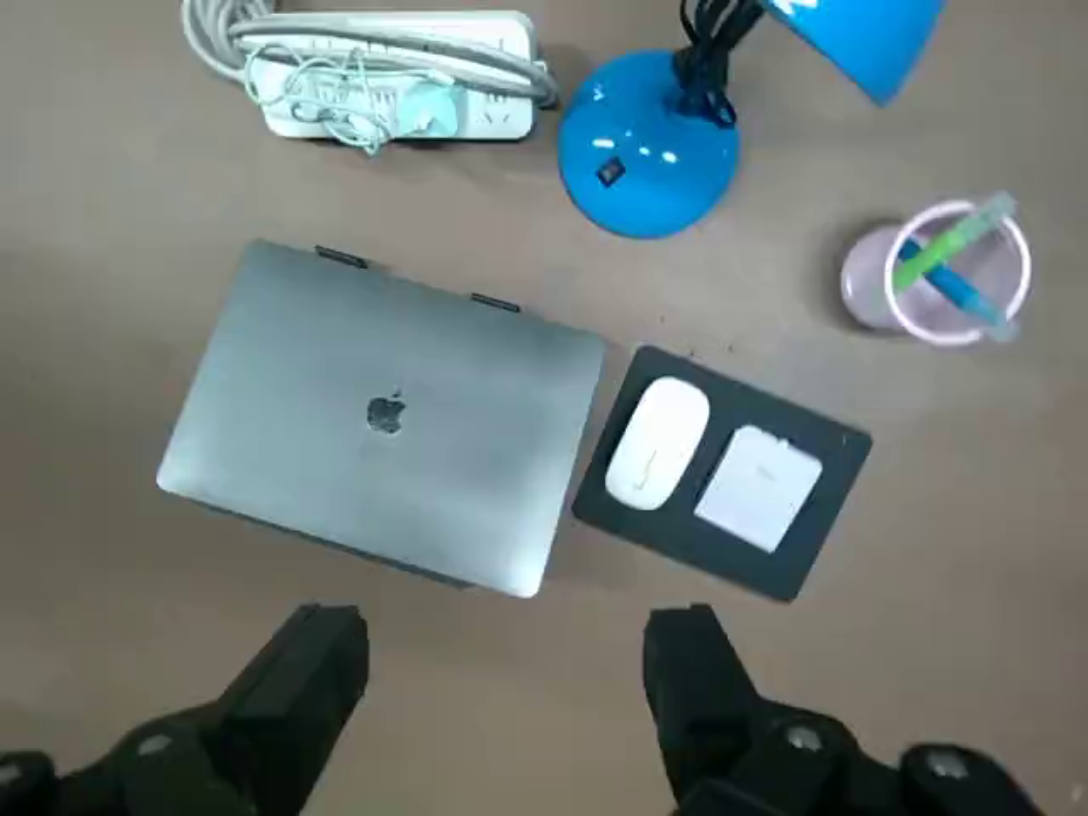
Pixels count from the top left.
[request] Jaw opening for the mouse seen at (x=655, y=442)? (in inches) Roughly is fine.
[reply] 2 in
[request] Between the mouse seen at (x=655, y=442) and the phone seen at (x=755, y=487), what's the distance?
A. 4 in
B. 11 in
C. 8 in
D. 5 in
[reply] A
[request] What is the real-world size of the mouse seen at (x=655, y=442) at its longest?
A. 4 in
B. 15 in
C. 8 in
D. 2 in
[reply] A
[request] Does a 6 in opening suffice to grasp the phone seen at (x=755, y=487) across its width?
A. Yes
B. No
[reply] A
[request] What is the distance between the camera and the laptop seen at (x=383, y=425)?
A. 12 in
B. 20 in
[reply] B
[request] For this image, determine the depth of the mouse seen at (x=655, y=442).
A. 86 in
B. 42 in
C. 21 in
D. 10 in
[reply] C
